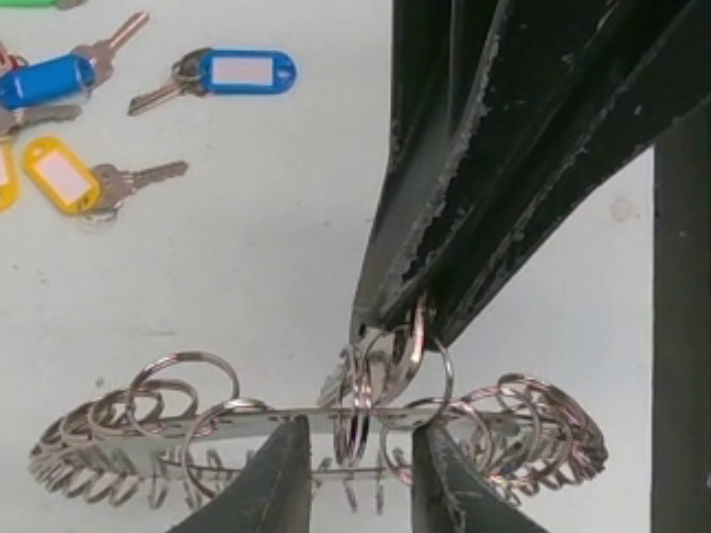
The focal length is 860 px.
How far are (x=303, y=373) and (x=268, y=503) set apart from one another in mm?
282

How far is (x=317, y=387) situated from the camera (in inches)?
14.96

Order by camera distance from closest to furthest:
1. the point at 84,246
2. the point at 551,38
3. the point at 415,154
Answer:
the point at 551,38 < the point at 415,154 < the point at 84,246

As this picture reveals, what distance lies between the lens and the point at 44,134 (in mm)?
428

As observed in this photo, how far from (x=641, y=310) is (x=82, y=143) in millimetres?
280

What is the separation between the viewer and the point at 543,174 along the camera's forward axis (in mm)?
122

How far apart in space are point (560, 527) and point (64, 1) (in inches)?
14.07

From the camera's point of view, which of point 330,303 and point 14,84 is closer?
point 330,303

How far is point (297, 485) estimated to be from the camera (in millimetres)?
128

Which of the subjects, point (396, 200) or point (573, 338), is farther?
point (573, 338)

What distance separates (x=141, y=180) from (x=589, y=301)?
0.219 m

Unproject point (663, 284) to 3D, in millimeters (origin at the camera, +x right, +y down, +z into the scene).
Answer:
(146, 9, 403)

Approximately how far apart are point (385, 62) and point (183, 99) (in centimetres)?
10.3

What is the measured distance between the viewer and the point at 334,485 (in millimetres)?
363

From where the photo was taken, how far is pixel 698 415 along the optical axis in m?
0.378

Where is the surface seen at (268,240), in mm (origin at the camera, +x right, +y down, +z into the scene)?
(-41, -12, 407)

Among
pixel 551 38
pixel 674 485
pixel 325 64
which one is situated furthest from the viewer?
pixel 325 64

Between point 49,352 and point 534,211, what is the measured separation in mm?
313

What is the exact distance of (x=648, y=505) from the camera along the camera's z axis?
361 millimetres

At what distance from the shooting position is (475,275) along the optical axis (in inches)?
5.24

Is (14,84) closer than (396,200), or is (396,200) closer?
(396,200)

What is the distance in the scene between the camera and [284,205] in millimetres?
414

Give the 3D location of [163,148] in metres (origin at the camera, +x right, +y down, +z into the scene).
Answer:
(-0.094, -0.057, 0.425)
